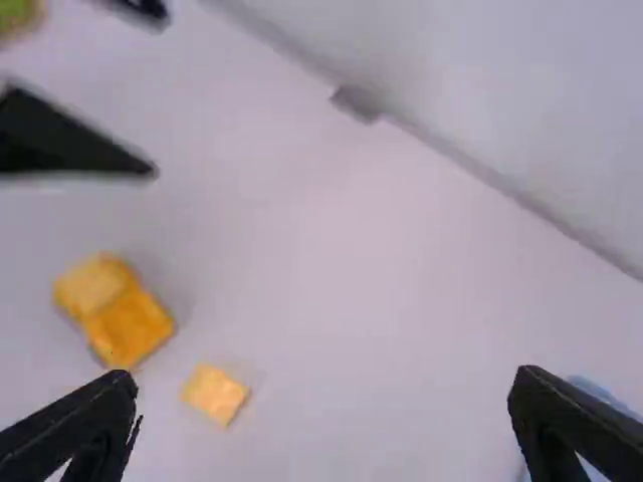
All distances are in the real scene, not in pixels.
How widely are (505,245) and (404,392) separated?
221mm

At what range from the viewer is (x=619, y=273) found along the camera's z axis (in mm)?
477

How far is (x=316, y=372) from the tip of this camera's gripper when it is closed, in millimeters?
266

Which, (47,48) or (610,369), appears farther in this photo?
(47,48)

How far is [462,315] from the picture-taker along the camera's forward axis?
1.329 feet

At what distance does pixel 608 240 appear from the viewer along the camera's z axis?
48.8 cm

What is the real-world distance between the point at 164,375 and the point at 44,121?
241 mm

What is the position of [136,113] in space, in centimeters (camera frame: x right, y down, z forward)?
(-21.0, -14.8, 44.0)

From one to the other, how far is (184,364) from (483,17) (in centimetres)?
44.1

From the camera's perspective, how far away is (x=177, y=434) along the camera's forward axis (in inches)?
12.04

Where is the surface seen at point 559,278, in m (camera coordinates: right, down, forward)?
(0.275, 0.038, 0.454)

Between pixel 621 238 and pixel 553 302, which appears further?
pixel 621 238

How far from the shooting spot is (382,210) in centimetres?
44.8

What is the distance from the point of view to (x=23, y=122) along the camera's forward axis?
0.13m

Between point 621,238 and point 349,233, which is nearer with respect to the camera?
point 349,233

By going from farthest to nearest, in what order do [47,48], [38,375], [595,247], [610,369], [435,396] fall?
1. [595,247]
2. [47,48]
3. [610,369]
4. [435,396]
5. [38,375]

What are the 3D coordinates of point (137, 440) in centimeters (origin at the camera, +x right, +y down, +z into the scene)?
(-14.2, 14.9, 29.8)

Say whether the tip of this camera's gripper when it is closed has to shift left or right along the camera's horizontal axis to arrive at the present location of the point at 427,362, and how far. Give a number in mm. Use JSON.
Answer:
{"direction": "right", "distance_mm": 99}

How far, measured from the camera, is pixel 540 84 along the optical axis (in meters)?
0.41

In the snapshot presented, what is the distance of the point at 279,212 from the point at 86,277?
189 mm

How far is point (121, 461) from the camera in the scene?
88mm

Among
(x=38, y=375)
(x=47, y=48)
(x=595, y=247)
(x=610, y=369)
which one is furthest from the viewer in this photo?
(x=595, y=247)

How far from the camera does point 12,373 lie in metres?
0.30

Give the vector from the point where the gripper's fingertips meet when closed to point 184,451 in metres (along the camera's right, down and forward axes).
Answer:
(-0.107, 0.124, 0.207)

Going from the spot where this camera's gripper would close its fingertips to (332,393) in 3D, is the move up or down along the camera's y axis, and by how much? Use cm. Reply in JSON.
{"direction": "down", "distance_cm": 9.4}

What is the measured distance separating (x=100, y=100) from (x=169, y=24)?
0.16m

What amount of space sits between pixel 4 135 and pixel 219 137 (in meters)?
0.34
